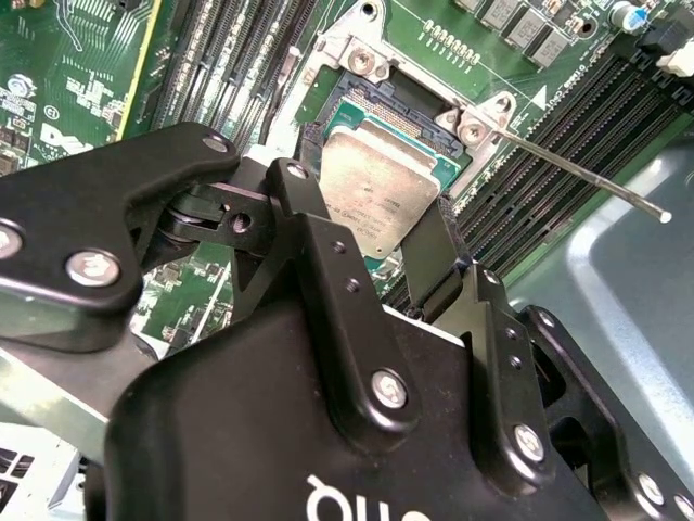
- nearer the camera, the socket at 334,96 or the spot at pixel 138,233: spot at pixel 138,233
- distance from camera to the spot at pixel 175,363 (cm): 6.2
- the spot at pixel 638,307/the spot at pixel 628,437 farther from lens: spot at pixel 638,307
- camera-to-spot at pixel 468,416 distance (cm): 8.1
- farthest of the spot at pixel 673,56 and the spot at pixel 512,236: spot at pixel 512,236
